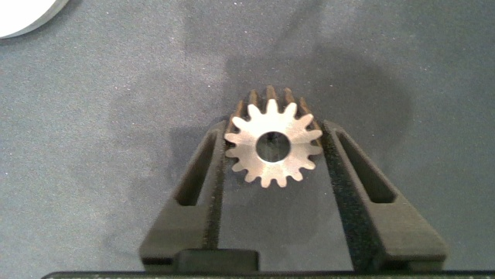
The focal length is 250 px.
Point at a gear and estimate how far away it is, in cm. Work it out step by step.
Pixel: (271, 122)
Opposite edges: (233, 142), (310, 142)
Apparent size = 310 - 233 = 77 px
Actual size ≈ 3.3 cm
Depth = focal length · actual size / apparent size = 250 · 3.3 / 77 = 10.7 cm
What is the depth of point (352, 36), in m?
0.111
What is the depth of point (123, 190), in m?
0.151
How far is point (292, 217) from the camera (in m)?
0.155
